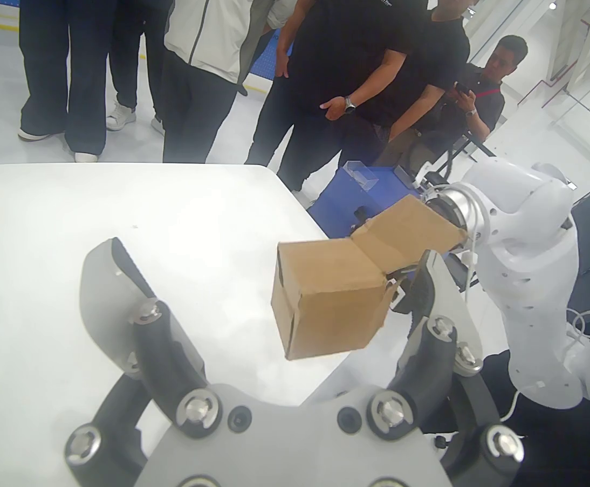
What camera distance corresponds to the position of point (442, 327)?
0.082m

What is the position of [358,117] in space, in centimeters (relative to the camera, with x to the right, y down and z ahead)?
(34.2, -67.6, 136.0)

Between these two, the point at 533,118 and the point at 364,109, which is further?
the point at 533,118

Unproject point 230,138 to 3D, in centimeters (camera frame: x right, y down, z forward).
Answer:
(-56.4, -91.5, 223.6)

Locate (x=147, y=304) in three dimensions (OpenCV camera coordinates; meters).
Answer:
(-0.044, 0.018, 0.076)

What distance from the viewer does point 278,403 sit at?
399 millimetres

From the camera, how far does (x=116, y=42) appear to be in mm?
1222

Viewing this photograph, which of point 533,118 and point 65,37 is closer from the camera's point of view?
point 65,37

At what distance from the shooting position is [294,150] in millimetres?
1414

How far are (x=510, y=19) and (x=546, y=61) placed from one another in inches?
63.12

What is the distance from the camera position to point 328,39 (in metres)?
1.017

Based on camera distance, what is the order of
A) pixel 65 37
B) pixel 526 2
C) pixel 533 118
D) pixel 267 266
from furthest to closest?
1. pixel 533 118
2. pixel 526 2
3. pixel 65 37
4. pixel 267 266

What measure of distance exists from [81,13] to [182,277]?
3.883 ft

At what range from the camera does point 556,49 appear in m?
4.437

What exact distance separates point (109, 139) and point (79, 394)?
5.487ft

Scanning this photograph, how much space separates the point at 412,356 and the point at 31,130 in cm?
178.8

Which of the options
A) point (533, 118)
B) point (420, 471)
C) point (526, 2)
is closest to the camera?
point (420, 471)

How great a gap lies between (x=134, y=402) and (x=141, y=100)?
245.8cm

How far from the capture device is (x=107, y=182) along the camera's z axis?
0.501 m

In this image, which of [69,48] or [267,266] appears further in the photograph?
[69,48]

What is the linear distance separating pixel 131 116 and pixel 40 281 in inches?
67.87

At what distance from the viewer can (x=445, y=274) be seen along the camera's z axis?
0.351ft

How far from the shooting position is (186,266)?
474mm
